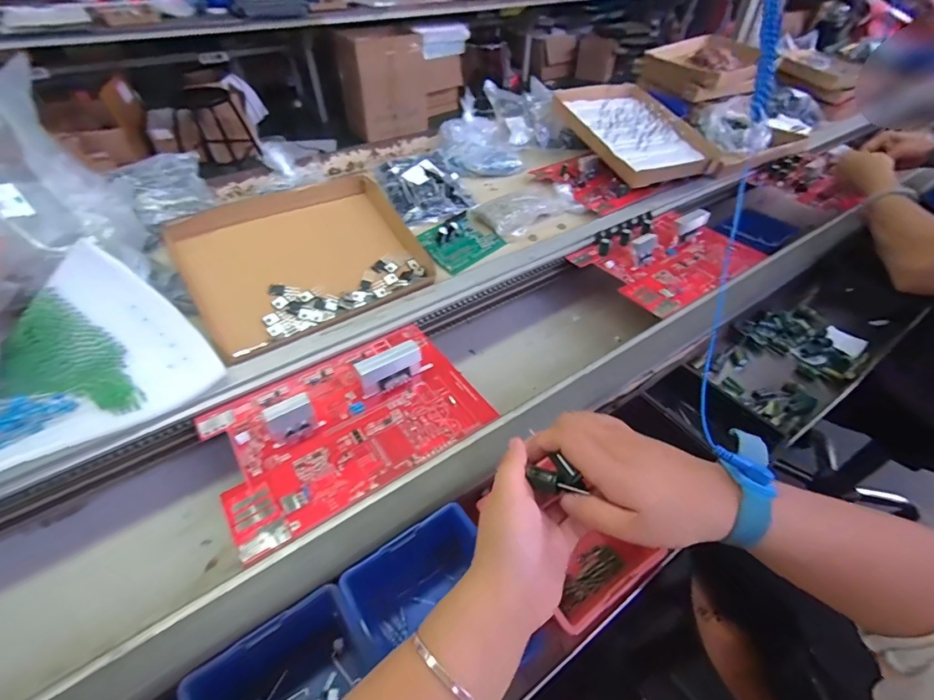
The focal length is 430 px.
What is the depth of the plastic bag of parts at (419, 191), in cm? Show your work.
Opposite edges: (402, 157), (445, 221)
Actual size ≈ 15.0 cm
Apparent size = √((445 − 402)² + (221 − 157)²) = 77 px
Distance = focal length × actual size ÷ apparent size = 430 × 15.0 ÷ 77 = 83.8 cm
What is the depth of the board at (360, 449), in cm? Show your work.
Opposite edges: (223, 511), (463, 375)
Actual size ≈ 30.6 cm
Apparent size = √((463 − 223)² + (511 − 375)²) = 276 px
Distance = focal length × actual size ÷ apparent size = 430 × 30.6 ÷ 276 = 47.7 cm
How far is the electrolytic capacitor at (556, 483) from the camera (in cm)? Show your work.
Opposite edges: (526, 479), (589, 491)
Actual size ≈ 4.5 cm
Apparent size = √((589 − 526)² + (491 − 479)²) = 64 px
Distance = focal length × actual size ÷ apparent size = 430 × 4.5 ÷ 64 = 30.2 cm
